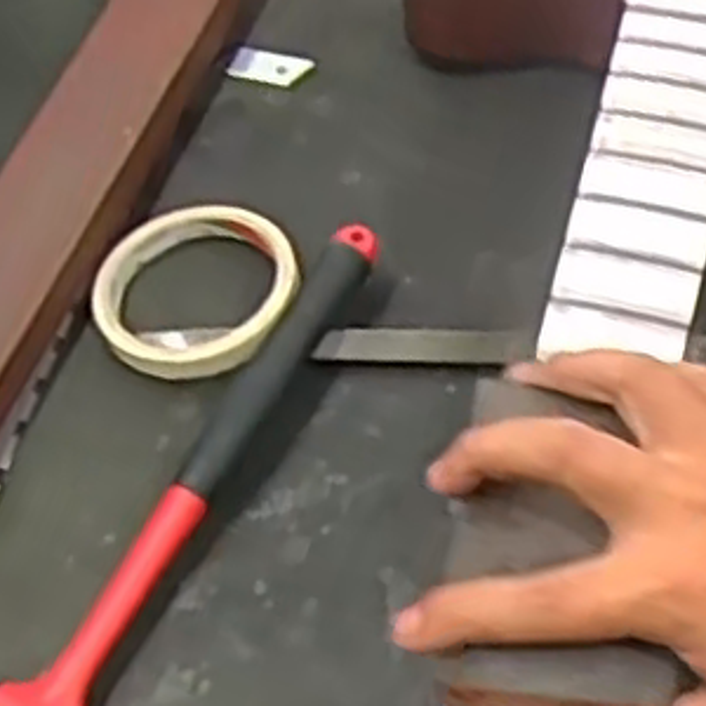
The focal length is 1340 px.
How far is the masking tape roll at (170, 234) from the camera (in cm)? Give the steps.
Edges: (90, 289), (298, 289)
Physical size ≈ 9.3 cm
Size in the image = 298 − 90 = 208 px
Distance = focal length × physical size ÷ size in the image = 1340 × 9.3 ÷ 208 = 59.9 cm
